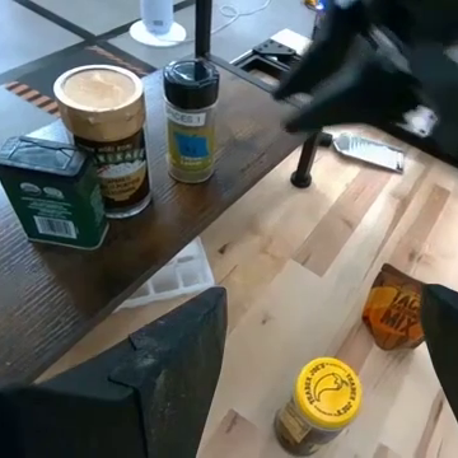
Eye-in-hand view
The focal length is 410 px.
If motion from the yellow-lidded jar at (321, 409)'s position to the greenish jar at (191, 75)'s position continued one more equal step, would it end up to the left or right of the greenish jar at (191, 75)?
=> left
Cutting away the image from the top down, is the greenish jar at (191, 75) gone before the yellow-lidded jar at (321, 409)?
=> yes
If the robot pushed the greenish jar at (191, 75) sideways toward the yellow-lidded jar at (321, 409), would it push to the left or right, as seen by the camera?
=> right
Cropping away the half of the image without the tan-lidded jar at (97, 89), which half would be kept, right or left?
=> left
